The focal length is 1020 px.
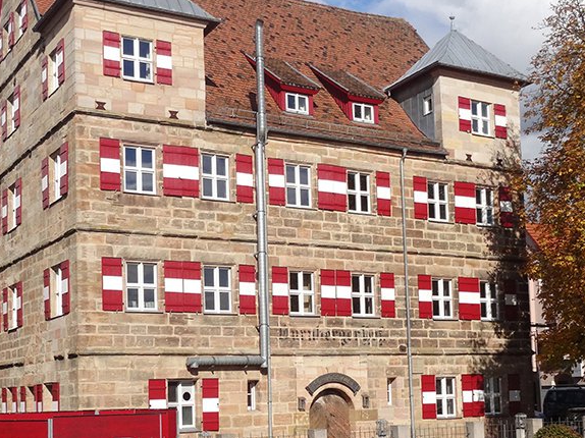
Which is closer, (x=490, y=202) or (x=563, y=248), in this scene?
(x=563, y=248)

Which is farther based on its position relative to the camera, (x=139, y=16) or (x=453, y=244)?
(x=453, y=244)

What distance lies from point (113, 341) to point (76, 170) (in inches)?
189

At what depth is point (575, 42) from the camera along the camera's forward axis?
1272 inches

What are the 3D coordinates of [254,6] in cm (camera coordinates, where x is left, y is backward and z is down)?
(138, -3688, -772)

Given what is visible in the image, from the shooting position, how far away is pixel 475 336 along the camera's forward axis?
34.8m

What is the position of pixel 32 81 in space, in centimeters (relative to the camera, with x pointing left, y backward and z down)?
(821, -3234, -433)

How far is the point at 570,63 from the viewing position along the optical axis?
32526 millimetres

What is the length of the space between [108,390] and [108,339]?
1.36 m

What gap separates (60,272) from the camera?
2912cm

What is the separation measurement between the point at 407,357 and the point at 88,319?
10844mm

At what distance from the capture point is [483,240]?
3566cm

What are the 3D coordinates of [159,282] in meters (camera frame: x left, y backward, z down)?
(3.76, -28.94, 1.80)

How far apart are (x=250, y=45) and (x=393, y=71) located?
20.4 ft

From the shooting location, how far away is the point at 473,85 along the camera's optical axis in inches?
1412

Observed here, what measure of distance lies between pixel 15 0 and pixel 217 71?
24.6ft

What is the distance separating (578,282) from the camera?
29.6m

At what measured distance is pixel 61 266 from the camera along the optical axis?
29035 millimetres

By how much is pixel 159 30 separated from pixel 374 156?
8315 millimetres

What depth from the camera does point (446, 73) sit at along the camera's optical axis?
35.1 metres
